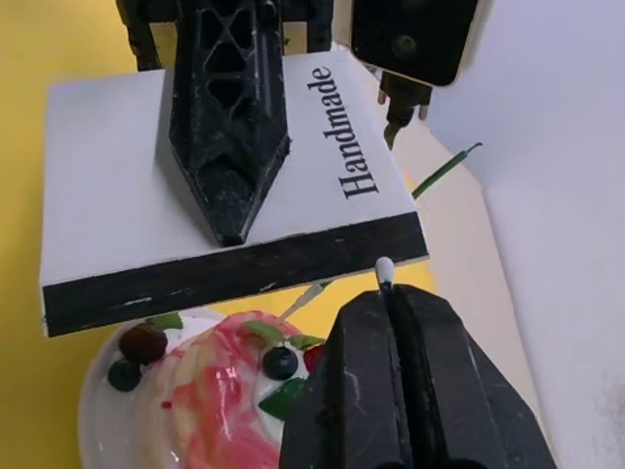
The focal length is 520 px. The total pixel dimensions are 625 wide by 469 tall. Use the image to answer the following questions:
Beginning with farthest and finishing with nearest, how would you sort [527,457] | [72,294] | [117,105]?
[117,105] → [72,294] → [527,457]

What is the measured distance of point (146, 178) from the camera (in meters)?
0.12

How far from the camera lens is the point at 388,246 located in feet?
0.39

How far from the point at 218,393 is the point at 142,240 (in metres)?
0.11

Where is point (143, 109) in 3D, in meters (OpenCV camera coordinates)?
(-0.042, -0.031, 0.132)

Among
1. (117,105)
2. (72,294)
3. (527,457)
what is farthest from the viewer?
(117,105)

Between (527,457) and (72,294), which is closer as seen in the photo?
(527,457)

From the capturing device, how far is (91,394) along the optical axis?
0.740 feet

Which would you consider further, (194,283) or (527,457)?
(194,283)

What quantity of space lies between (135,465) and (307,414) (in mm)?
187

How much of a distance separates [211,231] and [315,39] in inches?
2.89

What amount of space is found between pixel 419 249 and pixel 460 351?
4.9cm

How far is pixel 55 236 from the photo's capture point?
0.12 meters

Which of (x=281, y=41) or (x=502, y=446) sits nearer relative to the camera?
(x=502, y=446)

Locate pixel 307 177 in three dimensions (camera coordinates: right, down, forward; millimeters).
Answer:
(-1, -14, 125)

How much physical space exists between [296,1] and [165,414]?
172 mm

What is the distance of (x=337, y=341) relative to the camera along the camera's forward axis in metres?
0.08

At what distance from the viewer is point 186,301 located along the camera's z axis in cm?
11.0

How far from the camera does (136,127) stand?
0.425 ft

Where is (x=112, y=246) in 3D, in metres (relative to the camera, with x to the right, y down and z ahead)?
(-0.044, 0.003, 0.114)

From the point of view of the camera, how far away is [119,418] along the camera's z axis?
22.6 cm

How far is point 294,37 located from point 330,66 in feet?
0.06

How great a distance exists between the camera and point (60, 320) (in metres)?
0.11
